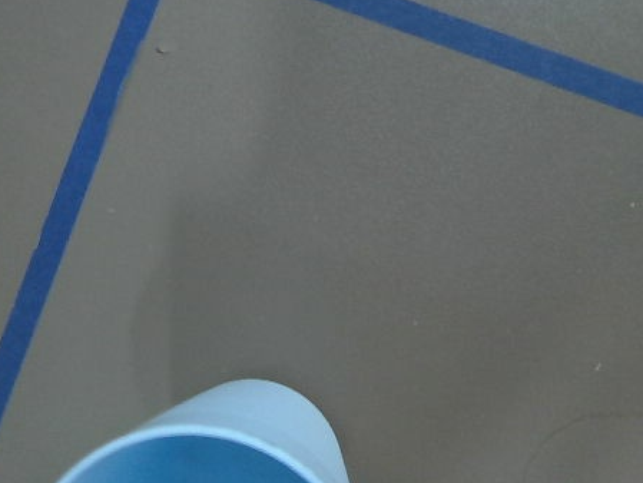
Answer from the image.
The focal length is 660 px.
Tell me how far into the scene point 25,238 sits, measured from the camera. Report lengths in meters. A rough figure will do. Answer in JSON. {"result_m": 0.22}
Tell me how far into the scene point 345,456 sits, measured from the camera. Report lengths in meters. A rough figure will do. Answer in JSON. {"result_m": 0.22}
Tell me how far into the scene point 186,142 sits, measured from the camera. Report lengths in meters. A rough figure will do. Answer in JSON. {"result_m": 0.22}
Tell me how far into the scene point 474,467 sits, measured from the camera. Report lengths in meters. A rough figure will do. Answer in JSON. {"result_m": 0.22}
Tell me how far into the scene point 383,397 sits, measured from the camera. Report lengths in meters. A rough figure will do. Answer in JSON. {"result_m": 0.22}
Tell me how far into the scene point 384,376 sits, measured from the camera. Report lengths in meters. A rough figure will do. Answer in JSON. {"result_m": 0.22}
